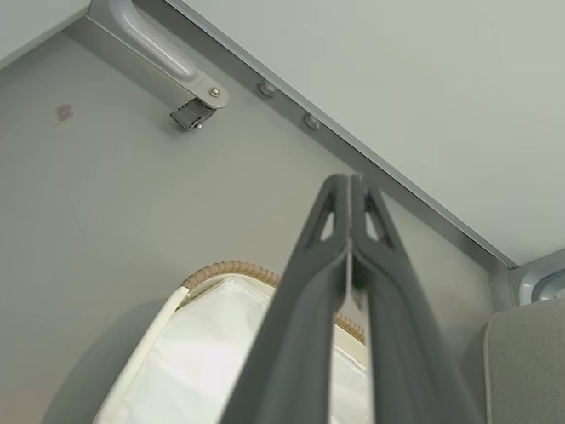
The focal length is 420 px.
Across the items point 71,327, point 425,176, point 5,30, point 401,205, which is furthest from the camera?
point 401,205

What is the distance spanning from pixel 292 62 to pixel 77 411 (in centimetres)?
52.1

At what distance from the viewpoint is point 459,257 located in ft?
2.907

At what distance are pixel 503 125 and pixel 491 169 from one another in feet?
0.316

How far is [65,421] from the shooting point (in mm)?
426

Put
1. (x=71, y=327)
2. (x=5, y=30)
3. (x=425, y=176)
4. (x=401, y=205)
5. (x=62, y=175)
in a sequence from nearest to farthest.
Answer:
(x=5, y=30)
(x=71, y=327)
(x=62, y=175)
(x=425, y=176)
(x=401, y=205)

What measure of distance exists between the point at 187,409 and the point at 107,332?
121mm

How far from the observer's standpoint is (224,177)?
2.088ft

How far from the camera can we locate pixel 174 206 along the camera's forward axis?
1.885 feet

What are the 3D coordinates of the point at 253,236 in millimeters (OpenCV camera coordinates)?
(-39, 33, 621)

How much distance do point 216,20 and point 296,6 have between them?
0.135 m

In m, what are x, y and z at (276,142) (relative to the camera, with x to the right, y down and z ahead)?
(-0.007, -0.123, 0.728)

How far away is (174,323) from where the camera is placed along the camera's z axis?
0.426 metres

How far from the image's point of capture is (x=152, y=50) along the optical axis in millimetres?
549

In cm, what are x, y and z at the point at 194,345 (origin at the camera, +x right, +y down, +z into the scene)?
(-8.5, 13.1, 44.3)

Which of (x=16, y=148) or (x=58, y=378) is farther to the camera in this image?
(x=16, y=148)

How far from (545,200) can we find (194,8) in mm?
687

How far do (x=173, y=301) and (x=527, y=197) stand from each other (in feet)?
2.129

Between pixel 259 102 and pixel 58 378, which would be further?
pixel 259 102

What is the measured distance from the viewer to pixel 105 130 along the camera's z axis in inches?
22.27

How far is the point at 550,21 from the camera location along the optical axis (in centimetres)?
47.8

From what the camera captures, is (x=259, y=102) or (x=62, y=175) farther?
(x=259, y=102)

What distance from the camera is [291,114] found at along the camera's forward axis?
2.561ft
